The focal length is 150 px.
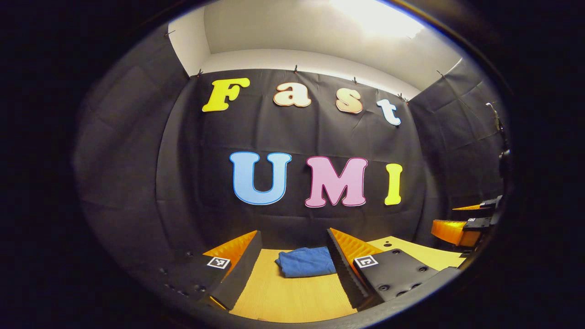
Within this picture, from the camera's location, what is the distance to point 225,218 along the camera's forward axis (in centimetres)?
65.0

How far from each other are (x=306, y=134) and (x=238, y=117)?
36.9 cm

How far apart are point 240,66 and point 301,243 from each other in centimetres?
139.1

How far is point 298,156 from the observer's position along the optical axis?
2.293ft

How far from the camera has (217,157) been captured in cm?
66.4

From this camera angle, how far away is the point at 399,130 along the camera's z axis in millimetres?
757

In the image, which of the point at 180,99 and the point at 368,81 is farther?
the point at 368,81

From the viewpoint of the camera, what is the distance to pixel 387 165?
0.729 m

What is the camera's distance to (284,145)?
699 mm

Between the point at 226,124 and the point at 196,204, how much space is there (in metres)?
0.501

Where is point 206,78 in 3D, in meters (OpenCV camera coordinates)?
(-0.575, -0.692, 0.682)

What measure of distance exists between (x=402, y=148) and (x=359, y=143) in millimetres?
350

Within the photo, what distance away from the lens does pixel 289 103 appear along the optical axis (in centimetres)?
70.9

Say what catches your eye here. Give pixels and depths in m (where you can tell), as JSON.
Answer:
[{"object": "blue garment", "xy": [306, 261], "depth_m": 0.487}, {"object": "wooden table", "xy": [292, 296]}]

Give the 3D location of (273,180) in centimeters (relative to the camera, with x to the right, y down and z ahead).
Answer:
(-8.9, 6.2, 68.0)

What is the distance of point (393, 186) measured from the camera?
2.402ft
